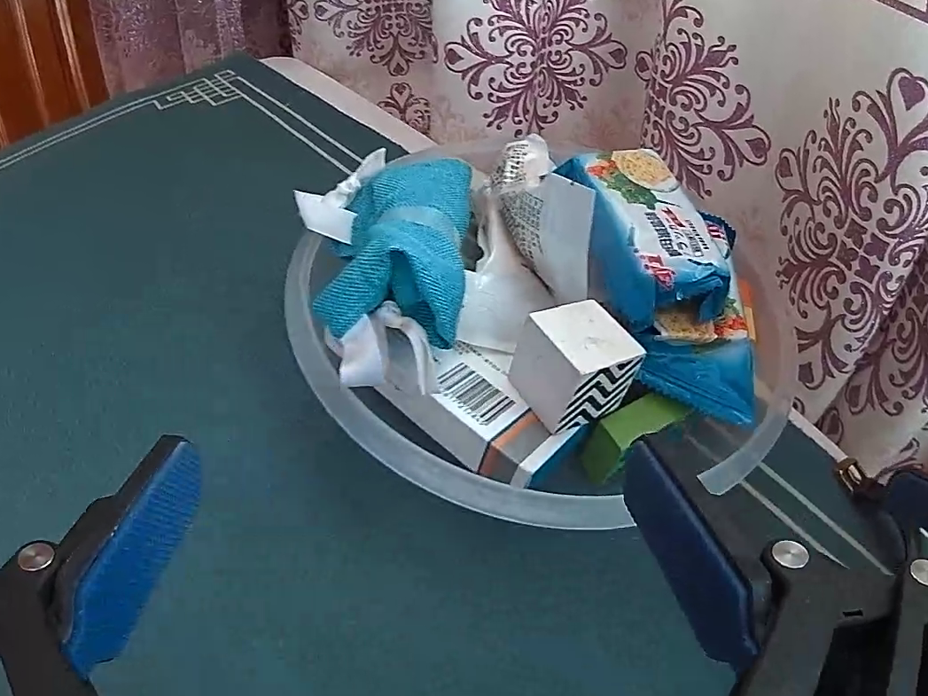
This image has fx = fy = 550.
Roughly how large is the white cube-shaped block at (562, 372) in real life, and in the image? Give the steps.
Actual size ≈ 4.0 cm
Endpoints: (530, 405), (615, 320)
Size in the image = √((615 − 530)² + (405 − 320)²) = 120 px
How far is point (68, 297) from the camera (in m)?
0.257
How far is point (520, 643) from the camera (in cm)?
14.7
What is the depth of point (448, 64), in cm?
32.6
